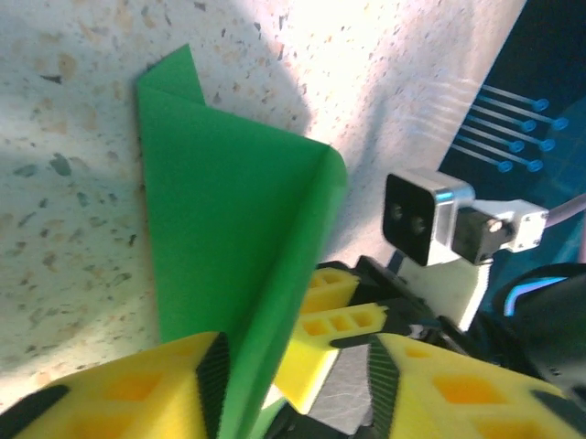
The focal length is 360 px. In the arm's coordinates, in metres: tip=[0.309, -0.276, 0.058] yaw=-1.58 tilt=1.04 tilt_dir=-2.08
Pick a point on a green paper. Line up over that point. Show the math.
Green paper: pixel (244, 194)
Spot straight below the gripper: (197, 281)
Error right in the picture: about 0.024 m
Error up in the picture: about 0.017 m
Picture right, in the arm's axes = (cos(yaw), sin(yaw)) = (cos(-1.58), sin(-1.58)) = (-0.009, -1.000)
Picture up, in the arm's axes = (-sin(yaw), cos(yaw)) = (1.000, -0.009)
Move = error right * picture right + error up * picture up = 0.024 * (-0.009, -1.000) + 0.017 * (1.000, -0.009) = (0.017, -0.024) m
Target = tip + move = (0.309, -0.276) + (0.017, -0.024) = (0.326, -0.300) m
Length of the move = sqrt(0.017^2 + (-0.024)^2) = 0.029 m
Lined up before the move (within 0.02 m)? 0.029 >= 0.02, so no
